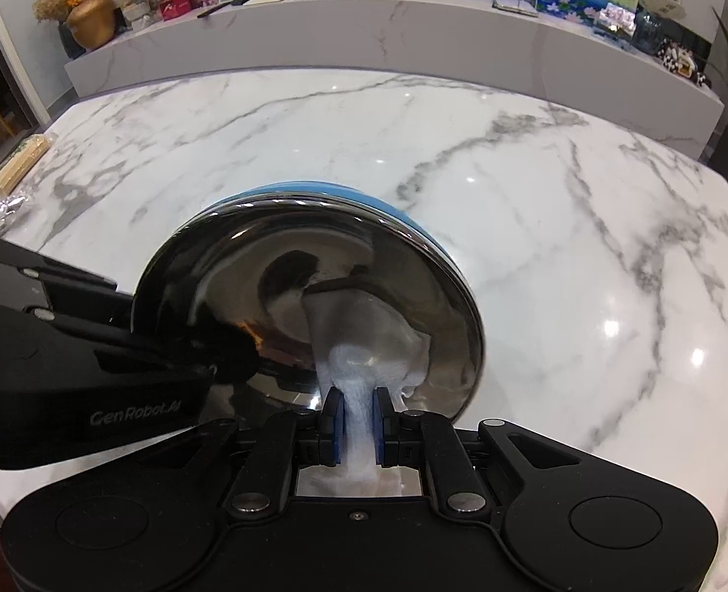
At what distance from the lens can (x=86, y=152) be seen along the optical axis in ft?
1.242

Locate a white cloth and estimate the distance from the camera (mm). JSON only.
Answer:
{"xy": [371, 337], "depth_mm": 135}

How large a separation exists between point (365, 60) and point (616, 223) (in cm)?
130.2

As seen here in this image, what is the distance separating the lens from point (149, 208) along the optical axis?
0.289 meters

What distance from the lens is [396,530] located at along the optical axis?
0.049 meters

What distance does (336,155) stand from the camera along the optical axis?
0.302 metres

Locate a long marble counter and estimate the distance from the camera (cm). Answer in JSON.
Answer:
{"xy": [386, 33], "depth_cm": 108.9}

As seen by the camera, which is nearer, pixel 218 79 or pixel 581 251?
pixel 581 251

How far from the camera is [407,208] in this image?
26.2cm

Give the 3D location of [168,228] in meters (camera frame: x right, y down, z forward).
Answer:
(-0.162, -0.058, 0.272)

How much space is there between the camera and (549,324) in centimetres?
20.7

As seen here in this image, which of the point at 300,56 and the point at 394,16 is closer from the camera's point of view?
the point at 394,16

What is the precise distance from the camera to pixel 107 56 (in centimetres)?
134.3

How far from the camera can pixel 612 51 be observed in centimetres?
81.8

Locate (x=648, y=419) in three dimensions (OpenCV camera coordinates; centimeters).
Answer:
(17.8, 7.5, 16.8)

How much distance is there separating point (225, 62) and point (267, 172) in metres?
1.520

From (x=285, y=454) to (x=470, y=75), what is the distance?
1421mm

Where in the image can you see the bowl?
(273, 253)

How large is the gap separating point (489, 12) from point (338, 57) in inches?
23.93

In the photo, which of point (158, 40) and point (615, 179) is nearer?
point (615, 179)
